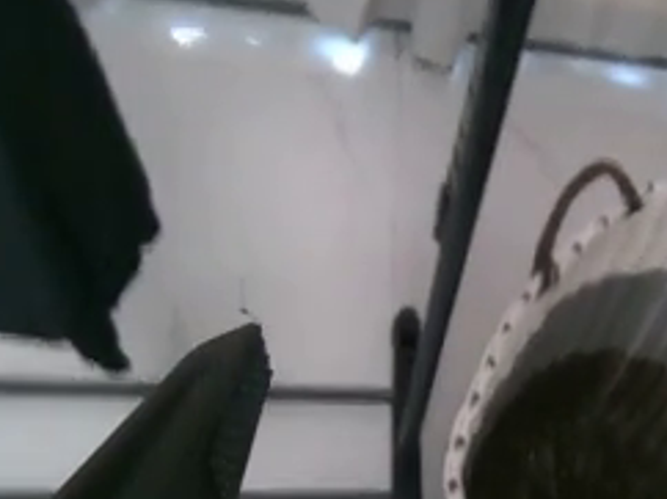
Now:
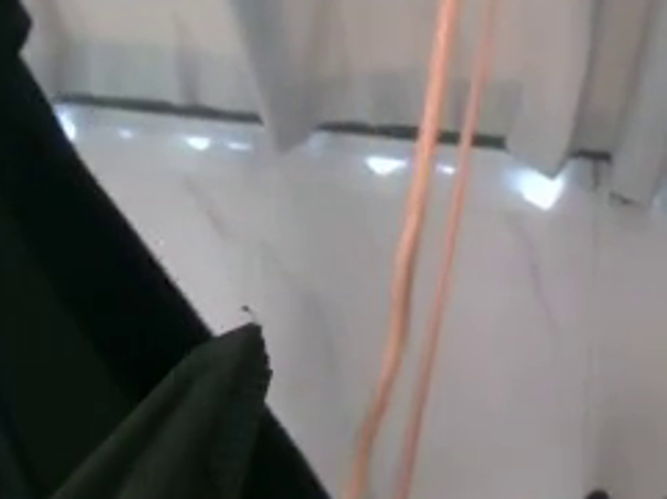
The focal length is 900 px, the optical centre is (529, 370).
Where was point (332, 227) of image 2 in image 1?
[132, 83]
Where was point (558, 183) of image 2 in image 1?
[361, 49]
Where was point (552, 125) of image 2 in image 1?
out of view
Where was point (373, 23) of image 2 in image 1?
out of view
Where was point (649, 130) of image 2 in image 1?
out of view
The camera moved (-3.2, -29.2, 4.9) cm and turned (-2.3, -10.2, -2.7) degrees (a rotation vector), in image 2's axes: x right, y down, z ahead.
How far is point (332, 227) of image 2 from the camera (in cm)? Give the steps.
In image 1: (132, 83)
Lens distortion: small
With the camera's turn undone = (132, 83) rotated by (2.3, 10.2, 2.7) degrees = (321, 47)
Shift in y = 47 - 227 = -180 px
Pixels from centre = 47 - 370 = -323 px
Depth = (focal length * move down - pixels from centre * move ahead) / shift = (900 * (-29.2) - (-323) * 4.9) / (-180) = (-26280 - (-1582.7)) / (-180) = -24697.3 / (-180) = 137.2 cm
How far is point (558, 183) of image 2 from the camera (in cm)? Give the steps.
In image 1: (361, 49)
Lens distortion: small
With the camera's turn undone = (361, 49) rotated by (2.3, 10.2, 2.7) degrees = (538, 9)
Shift in y = 9 - 183 = -174 px
Pixels from centre = 9 - 370 = -361 px
Depth = (focal length * move down - pixels from centre * move ahead) / shift = (900 * (-29.2) - (-361) * 4.9) / (-174) = (-26280 - (-1768.9)) / (-174) = -24511.1 / (-174) = 140.9 cm
